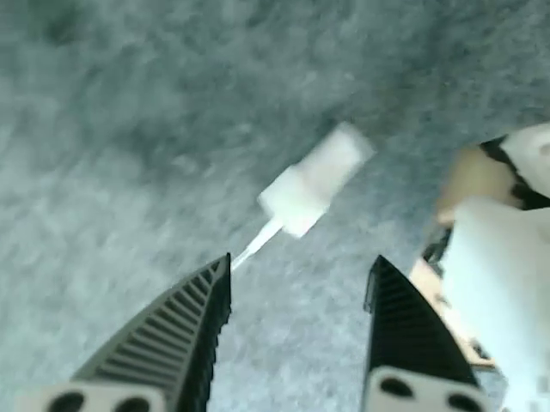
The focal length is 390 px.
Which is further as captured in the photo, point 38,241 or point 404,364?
point 38,241

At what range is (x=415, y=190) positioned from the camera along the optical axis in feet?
0.533

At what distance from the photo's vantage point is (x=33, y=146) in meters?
0.142

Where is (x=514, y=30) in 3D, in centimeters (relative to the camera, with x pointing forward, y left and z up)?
(14.1, -8.8, 6.6)

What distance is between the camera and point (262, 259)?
169 millimetres

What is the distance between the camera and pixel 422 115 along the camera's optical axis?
5.92 inches

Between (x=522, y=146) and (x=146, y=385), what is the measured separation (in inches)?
5.97

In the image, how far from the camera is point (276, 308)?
7.08 inches

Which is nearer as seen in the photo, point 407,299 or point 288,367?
point 407,299

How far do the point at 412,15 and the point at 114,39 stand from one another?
0.103m

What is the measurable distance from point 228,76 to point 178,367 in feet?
0.323

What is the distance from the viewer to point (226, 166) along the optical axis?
0.151 m

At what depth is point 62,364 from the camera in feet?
0.594

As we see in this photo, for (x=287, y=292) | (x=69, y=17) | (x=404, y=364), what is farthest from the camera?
(x=287, y=292)

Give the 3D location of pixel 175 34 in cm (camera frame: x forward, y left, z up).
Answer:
(13.2, 3.3, 6.0)

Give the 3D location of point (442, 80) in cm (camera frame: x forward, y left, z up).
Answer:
(14.6, -6.3, 4.9)

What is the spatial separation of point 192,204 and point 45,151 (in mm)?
56

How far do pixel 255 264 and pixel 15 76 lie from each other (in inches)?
4.44

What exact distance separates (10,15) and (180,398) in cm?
13.1

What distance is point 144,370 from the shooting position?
0.082m

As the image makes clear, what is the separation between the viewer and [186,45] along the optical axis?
0.134m

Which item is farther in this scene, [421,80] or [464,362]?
[421,80]

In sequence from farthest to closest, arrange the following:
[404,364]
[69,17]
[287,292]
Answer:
1. [287,292]
2. [69,17]
3. [404,364]
